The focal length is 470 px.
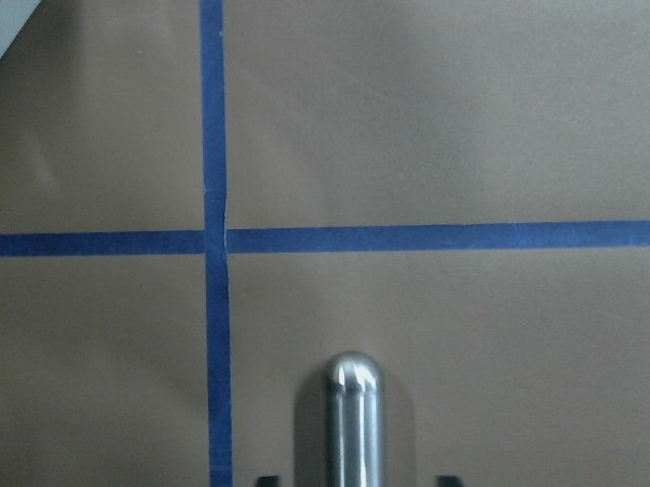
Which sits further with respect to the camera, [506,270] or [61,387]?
[61,387]

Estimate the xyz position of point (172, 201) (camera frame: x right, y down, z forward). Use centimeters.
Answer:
(-6.3, -1.8, 19.4)

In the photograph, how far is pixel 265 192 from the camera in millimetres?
189

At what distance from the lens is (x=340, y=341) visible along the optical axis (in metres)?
0.186

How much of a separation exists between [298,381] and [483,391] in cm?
7.2

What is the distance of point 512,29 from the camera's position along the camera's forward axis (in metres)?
0.177

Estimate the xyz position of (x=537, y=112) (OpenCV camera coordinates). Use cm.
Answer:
(7.9, -5.0, 17.6)

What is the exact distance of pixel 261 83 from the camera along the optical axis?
18.9cm

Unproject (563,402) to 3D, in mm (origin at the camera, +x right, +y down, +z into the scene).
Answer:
(89, 59, 177)

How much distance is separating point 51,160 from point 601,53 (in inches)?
8.75

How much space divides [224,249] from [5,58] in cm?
12.7

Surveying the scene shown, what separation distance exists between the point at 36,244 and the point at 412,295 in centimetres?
16.0

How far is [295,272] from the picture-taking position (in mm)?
188

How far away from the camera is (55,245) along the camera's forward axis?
20.0 cm

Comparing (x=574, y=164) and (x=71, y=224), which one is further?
(x=71, y=224)

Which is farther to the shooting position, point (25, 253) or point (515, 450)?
point (25, 253)

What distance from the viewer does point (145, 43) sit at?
19.4 cm

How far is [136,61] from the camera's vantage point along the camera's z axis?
195 millimetres

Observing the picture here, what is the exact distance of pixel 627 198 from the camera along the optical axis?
0.568 ft

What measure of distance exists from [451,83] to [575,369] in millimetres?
117

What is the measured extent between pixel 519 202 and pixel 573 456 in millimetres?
98
